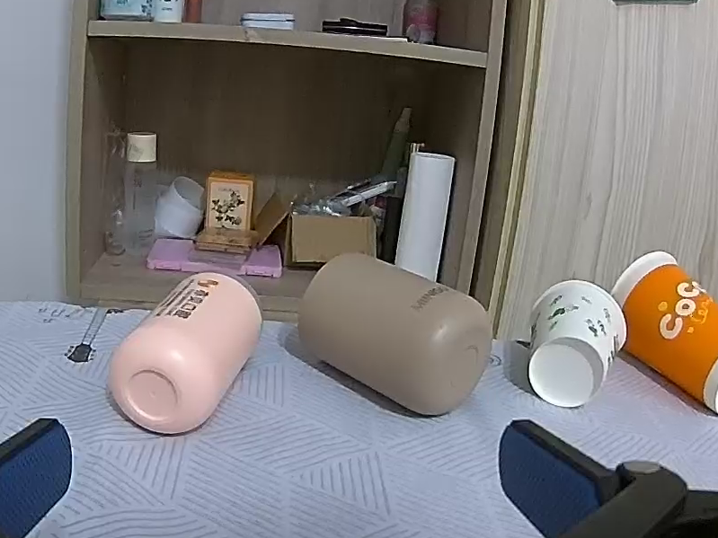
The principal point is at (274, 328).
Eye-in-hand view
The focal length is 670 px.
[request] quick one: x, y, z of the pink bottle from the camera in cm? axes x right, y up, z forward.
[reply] (-4.8, -4.8, 32.2)
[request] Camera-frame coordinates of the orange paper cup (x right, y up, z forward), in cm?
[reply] (29.7, -5.1, 41.8)
